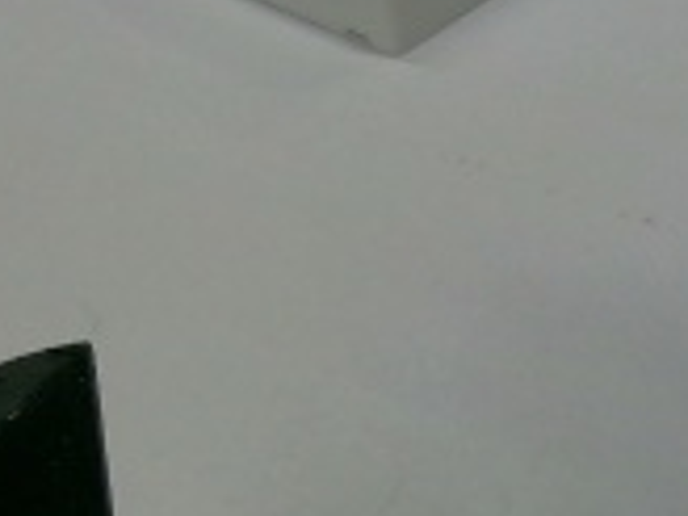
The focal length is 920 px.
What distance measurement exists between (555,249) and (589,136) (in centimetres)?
4.0

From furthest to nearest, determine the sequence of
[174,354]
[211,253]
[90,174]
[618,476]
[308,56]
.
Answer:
[308,56]
[90,174]
[211,253]
[174,354]
[618,476]

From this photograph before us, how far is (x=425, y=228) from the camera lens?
200 mm

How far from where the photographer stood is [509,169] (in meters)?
0.21

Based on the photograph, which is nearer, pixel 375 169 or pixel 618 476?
pixel 618 476

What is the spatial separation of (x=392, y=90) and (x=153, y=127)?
0.06m

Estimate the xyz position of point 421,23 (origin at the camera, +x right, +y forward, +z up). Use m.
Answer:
(0.022, 0.253, 0.064)

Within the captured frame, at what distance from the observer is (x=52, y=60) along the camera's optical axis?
28.1cm

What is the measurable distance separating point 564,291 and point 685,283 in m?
0.02

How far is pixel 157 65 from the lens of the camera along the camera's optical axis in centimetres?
27.1

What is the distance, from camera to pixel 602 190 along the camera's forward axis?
0.20m

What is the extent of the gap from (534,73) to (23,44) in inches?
6.21

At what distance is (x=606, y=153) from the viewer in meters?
0.21

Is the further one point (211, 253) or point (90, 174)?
point (90, 174)

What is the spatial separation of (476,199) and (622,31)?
7.8cm

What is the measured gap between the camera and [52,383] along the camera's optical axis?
0.09m

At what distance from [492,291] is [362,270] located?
28 mm

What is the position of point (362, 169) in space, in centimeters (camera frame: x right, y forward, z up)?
(0.5, 22.0, 2.1)

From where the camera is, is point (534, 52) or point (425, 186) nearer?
point (425, 186)

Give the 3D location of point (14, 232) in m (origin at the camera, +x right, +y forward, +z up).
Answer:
(-0.077, 0.223, 0.006)

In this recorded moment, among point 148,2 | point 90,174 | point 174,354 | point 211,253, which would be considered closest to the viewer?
point 174,354

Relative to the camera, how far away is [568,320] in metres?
0.17

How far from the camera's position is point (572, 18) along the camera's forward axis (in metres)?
0.25
